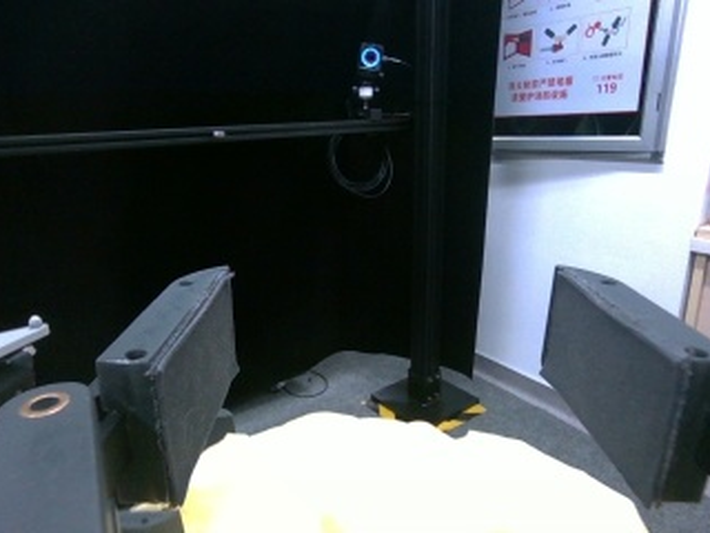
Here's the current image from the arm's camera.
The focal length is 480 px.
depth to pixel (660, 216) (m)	1.336
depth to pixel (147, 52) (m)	1.132
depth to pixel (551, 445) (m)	1.559
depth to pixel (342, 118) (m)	1.491
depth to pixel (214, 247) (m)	1.384
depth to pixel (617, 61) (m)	1.319
